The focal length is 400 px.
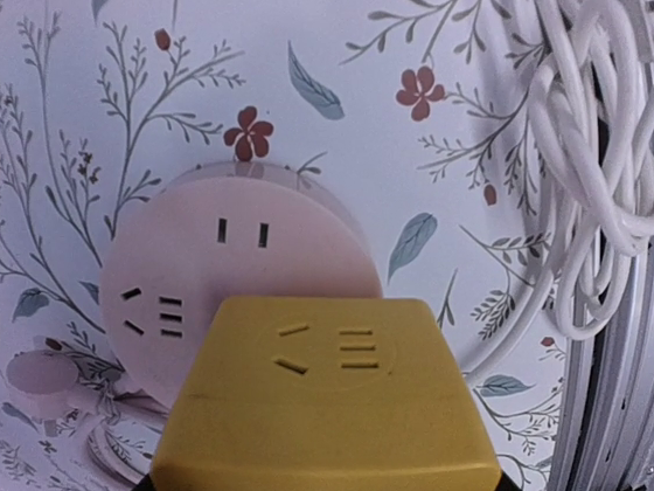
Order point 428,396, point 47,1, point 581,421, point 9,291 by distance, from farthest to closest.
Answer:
1. point 581,421
2. point 9,291
3. point 47,1
4. point 428,396

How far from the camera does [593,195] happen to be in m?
0.101

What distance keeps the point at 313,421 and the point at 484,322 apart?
0.426ft

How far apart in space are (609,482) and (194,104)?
401 mm

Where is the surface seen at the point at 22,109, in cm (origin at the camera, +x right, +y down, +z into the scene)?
(-12.3, -5.5, 12.3)

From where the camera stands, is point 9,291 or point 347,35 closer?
point 347,35

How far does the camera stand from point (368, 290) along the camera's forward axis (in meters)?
0.126

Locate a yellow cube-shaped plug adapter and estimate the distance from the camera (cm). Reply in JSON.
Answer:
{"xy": [326, 422], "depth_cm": 6.2}

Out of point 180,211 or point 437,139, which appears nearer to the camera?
point 180,211

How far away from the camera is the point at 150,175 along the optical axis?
138 mm

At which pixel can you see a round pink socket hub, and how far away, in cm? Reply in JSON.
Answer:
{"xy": [232, 282], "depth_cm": 12.3}

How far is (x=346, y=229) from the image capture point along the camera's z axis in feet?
0.395

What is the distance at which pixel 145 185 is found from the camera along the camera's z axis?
13.9cm

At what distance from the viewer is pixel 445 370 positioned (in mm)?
77

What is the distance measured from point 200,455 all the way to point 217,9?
0.133m

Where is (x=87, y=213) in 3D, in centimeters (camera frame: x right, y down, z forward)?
(-9.6, -1.3, 14.0)

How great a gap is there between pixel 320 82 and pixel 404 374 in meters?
0.101

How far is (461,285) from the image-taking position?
0.531ft

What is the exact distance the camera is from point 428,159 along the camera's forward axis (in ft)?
0.467
